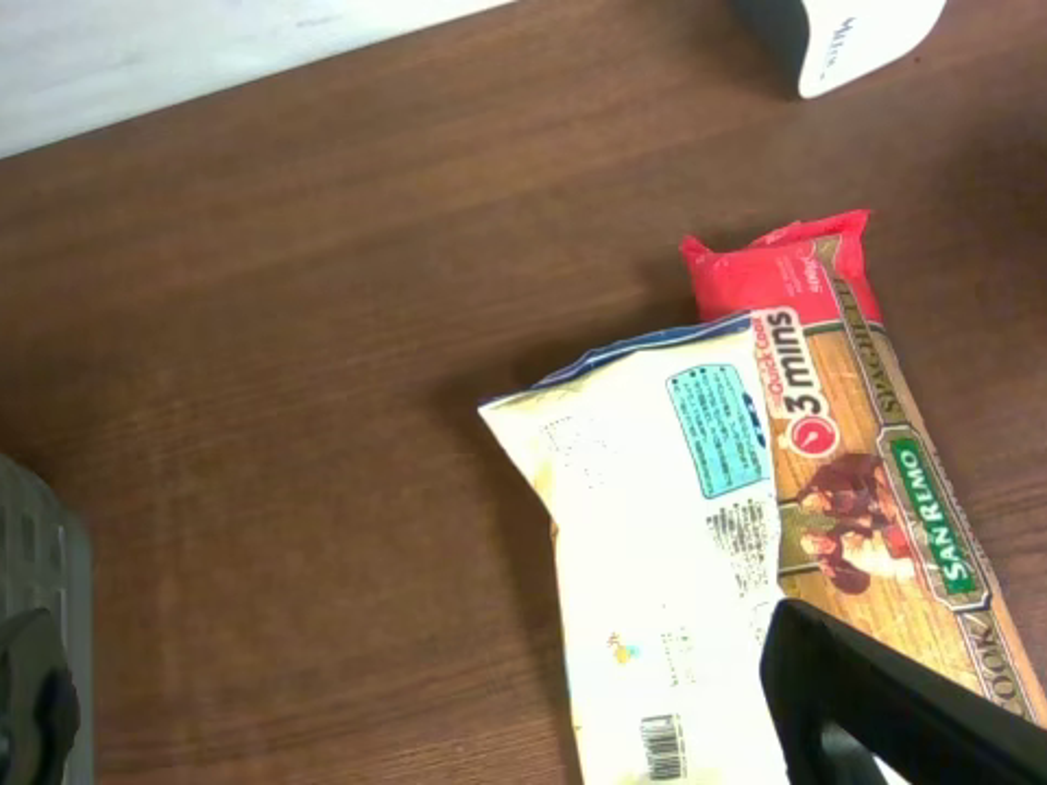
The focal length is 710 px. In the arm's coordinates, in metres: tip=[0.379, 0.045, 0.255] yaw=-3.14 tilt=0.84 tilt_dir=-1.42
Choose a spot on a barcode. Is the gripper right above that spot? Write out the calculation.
Barcode: pixel (662, 731)
Going straight down, the gripper lands at: (506, 664)
Error right in the image: about 0.067 m
Error up in the image: about -0.027 m
Image right, in the arm's axes = (cos(yaw), sin(yaw)) = (cos(-3.14), sin(-3.14)) = (-1.000, -0.002)
Image up, in the arm's axes = (-sin(yaw), cos(yaw)) = (0.002, -1.000)
Move = error right * image right + error up * image up = 0.067 * (-1.000, -0.002) + (-0.027) * (0.002, -1.000) = (-0.067, 0.027) m
Goal = tip + move = (0.379, 0.045) + (-0.067, 0.027) = (0.312, 0.072) m
Distance to move = sqrt((-0.067)^2 + 0.027^2) = 0.072 m
Lined up (within 0.02 m)? 0.072 >= 0.02, so no
